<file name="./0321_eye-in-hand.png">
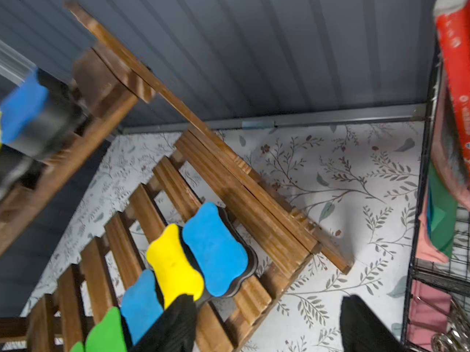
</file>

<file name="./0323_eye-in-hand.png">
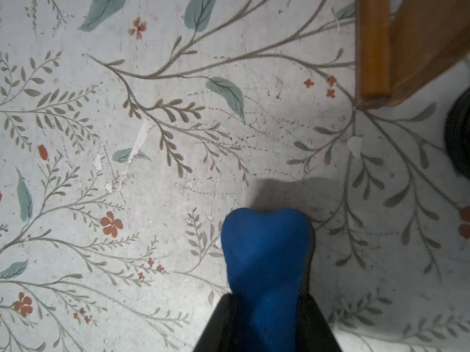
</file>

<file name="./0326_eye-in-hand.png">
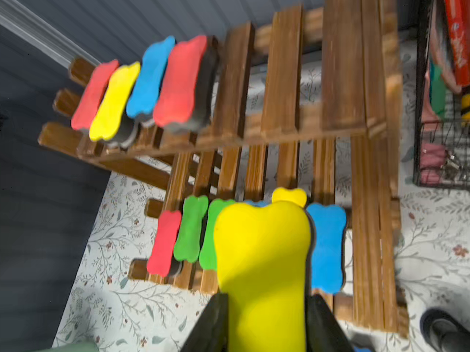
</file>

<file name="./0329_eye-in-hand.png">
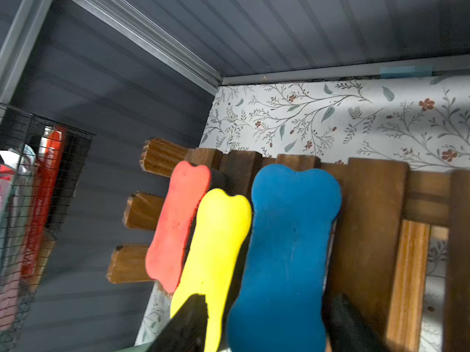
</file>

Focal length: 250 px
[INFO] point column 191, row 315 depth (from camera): 9 centimeters
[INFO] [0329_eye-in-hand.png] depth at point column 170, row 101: 66 centimeters
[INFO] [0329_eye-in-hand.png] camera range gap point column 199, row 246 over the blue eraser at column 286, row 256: 4 centimeters
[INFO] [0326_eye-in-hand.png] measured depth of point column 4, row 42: 60 centimeters
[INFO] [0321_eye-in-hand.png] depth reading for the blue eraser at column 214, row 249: 20 centimeters
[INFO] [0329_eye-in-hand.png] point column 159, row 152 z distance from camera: 19 centimeters
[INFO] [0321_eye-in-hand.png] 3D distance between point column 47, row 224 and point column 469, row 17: 84 centimeters
